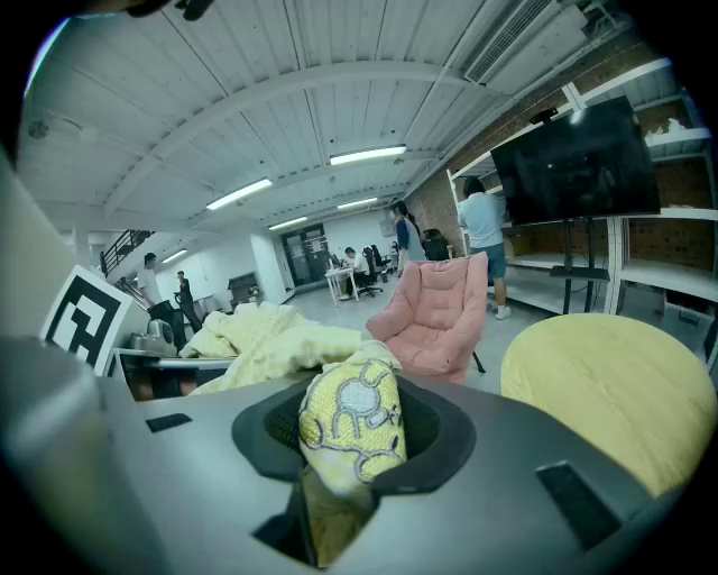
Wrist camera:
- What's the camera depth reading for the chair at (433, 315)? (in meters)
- 1.10 metres
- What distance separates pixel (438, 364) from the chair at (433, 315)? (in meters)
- 0.45 metres
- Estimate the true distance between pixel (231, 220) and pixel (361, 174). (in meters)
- 3.70 metres
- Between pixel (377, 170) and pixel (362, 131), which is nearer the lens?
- pixel (362, 131)
